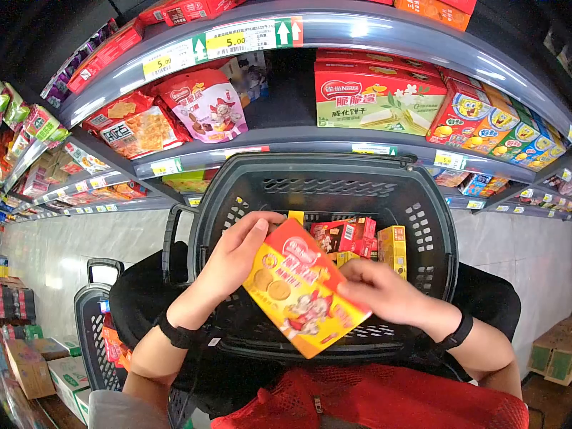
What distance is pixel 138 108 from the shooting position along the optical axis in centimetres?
31.6

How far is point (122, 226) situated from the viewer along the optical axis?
3.058 ft

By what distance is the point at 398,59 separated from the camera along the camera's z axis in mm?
283

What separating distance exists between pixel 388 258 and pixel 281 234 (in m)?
0.365

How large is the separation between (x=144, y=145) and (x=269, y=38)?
40.7 cm

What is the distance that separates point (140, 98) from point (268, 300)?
390 mm

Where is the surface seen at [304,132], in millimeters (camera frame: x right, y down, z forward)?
(36, -163, 418)

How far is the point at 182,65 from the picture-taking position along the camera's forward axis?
19.3 centimetres

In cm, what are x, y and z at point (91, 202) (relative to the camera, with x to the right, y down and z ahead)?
(-101.4, -8.9, 81.5)

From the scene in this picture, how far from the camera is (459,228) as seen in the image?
70.7cm

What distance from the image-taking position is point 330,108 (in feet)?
1.179

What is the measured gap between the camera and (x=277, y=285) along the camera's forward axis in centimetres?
23.5

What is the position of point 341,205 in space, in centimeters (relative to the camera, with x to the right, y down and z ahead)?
(15.5, -2.7, 60.9)

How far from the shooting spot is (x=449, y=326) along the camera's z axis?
178mm

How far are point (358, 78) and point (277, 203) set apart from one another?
1.318ft

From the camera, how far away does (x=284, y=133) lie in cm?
42.3

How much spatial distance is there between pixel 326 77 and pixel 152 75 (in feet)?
0.831

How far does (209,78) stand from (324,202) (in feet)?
1.398
